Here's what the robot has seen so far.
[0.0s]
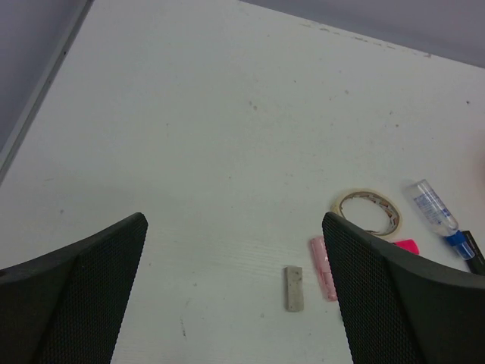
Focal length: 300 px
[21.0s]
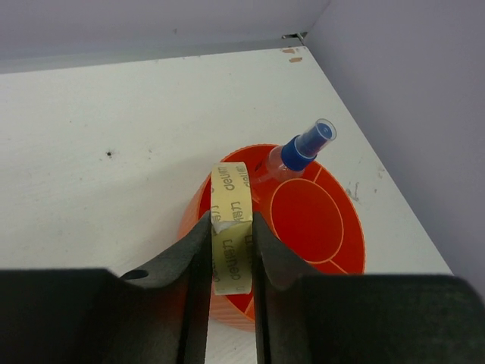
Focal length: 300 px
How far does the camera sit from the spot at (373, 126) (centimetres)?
roughly 50.0 cm
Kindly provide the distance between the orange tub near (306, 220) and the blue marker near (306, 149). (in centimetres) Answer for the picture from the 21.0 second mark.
roughly 6.1 cm
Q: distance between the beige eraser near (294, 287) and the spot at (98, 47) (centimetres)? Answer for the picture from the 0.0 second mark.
roughly 47.2 cm
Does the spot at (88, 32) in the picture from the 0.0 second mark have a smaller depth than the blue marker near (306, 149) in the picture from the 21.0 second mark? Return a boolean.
false
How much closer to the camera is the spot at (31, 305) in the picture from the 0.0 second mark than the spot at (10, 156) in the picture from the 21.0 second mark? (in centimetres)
18.1 cm
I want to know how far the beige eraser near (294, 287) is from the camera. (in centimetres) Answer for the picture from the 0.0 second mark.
roughly 37.8 cm
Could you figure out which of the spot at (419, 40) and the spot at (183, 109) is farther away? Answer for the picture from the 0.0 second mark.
the spot at (419, 40)
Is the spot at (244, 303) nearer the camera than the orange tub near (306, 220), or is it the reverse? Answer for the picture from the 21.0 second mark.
the spot at (244, 303)
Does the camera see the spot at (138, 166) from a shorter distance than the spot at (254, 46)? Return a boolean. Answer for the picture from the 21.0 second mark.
true
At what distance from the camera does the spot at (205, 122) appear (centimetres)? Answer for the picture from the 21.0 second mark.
roughly 35.3 cm
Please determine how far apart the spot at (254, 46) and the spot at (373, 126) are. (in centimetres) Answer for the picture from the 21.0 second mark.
roughly 23.9 cm
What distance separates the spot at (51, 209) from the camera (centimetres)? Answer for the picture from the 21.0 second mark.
roughly 24.9 cm
